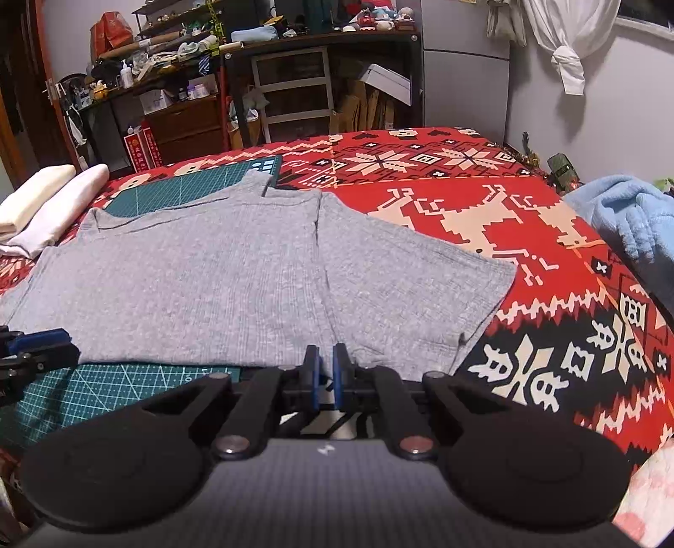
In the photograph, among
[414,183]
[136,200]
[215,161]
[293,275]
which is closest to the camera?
[293,275]

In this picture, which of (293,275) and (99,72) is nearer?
(293,275)

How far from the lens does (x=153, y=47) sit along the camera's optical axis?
4.412 feet

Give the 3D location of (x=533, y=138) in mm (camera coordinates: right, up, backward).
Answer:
(1107, 735, -1274)

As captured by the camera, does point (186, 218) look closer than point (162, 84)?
Yes

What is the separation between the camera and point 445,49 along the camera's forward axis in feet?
3.803

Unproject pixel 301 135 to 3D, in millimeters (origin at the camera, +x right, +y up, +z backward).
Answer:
(-158, 899, -1842)

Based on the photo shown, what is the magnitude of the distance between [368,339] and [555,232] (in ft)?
0.721

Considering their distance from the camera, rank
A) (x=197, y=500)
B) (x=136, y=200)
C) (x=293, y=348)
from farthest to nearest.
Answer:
(x=136, y=200), (x=293, y=348), (x=197, y=500)

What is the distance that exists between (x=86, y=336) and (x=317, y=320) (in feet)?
0.631

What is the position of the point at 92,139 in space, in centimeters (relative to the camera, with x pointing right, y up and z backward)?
(-162.1, 94.5, -154.8)

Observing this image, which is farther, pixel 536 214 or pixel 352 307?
pixel 536 214

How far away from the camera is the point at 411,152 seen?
0.406 m

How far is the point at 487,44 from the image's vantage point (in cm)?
109.9

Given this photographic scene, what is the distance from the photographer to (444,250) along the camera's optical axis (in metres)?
0.223

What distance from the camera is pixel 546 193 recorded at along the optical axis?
0.960 ft

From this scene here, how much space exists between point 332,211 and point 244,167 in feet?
0.705

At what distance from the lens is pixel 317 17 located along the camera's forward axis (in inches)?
44.70

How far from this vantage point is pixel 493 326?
176mm

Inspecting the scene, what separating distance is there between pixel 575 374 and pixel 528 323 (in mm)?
48

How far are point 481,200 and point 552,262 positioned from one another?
4.33 inches

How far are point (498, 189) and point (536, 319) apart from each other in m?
0.195

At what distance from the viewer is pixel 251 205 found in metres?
0.300
